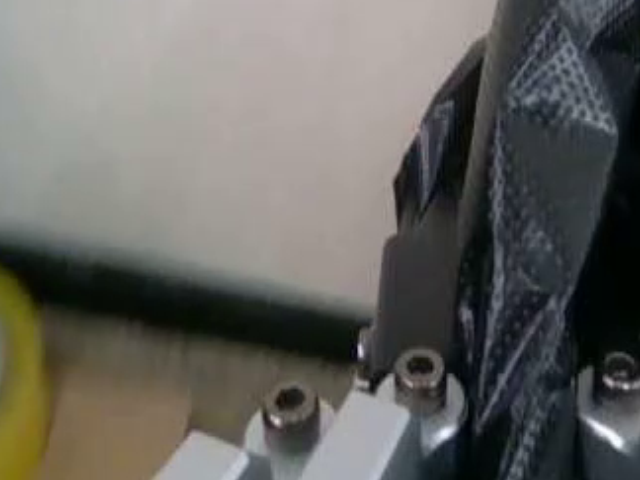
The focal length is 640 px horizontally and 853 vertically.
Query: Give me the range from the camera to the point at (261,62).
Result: I'd say 391 millimeters.
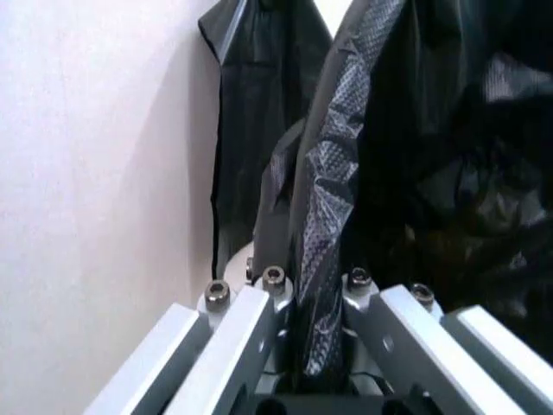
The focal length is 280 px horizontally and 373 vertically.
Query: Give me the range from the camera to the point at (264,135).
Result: I'd say 425 millimeters.
